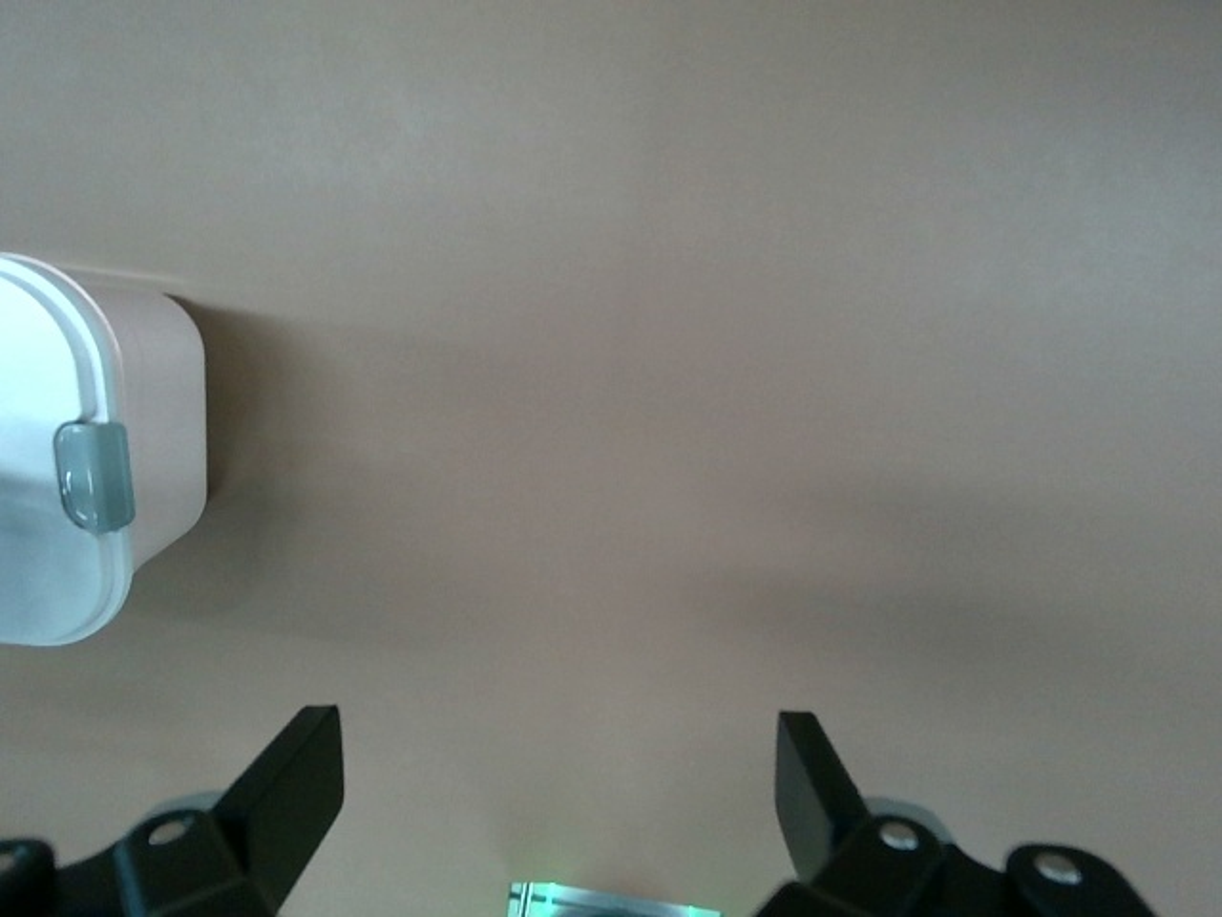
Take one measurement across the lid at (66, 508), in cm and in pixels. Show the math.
Physical size ≈ 21.9 cm
Endpoints: (66, 277), (66, 642)
Apparent size = 642 - 277 = 365 px
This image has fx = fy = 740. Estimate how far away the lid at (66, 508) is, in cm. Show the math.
Distance from the camera = focal length · physical size / apparent size = 740 · 21.9 / 365 = 44.4 cm
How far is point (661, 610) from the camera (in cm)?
59.8
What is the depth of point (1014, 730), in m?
0.61
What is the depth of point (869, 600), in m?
0.59
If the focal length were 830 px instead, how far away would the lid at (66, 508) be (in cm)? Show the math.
Distance from the camera = focal length · physical size / apparent size = 830 · 21.9 / 365 = 49.8 cm
